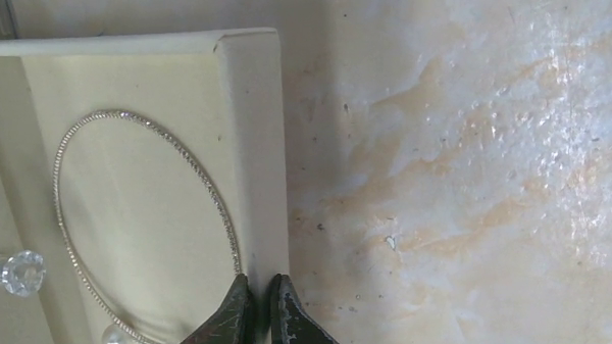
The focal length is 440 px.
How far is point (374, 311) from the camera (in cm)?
20.2
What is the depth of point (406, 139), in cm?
16.8
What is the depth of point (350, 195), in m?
0.184
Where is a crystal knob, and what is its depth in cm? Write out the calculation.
Position in the image: (14, 272)
Edges: (7, 291), (20, 252)
Size in the image = √((20 − 7)² + (291 − 252)²) = 41 px
Real size ≈ 1.7 cm
Distance from the camera = focal length × real size ÷ size in the image = 440 × 1.7 ÷ 41 = 18.2 cm
